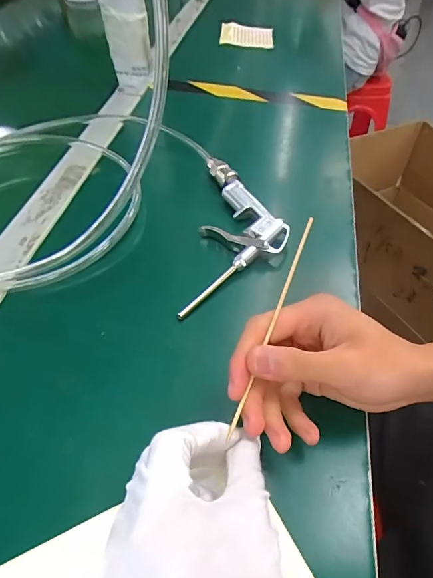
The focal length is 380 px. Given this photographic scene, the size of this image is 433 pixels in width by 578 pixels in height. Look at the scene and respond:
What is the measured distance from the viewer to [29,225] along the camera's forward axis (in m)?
0.419

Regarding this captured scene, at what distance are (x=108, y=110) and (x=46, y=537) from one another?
59.0 centimetres

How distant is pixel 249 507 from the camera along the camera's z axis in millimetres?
173

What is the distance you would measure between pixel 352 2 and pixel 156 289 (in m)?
1.536

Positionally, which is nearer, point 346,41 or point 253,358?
point 253,358

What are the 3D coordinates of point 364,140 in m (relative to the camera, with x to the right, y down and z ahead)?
(0.419, -0.394, 1.093)

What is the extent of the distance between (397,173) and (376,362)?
1.197 metres

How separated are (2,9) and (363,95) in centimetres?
121.1

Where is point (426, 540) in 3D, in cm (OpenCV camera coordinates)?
(24.2, 29.2, 36.4)

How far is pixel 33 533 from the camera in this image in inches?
8.36

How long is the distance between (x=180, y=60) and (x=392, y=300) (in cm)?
75.4

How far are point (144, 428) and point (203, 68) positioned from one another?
0.991 m

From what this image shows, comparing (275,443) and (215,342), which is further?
(215,342)

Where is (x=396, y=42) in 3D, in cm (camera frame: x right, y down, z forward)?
(70.2, -90.5, 154.8)

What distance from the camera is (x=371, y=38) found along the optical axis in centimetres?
148.0

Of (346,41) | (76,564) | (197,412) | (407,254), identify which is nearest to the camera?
(76,564)

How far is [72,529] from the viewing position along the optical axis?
0.213m

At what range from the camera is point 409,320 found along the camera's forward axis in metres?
0.864

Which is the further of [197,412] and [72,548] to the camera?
[197,412]

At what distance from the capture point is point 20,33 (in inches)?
45.43

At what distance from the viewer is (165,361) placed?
30.2cm

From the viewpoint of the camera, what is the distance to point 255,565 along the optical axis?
150 millimetres

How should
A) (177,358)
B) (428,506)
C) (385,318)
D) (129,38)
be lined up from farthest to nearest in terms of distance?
(385,318) → (129,38) → (428,506) → (177,358)
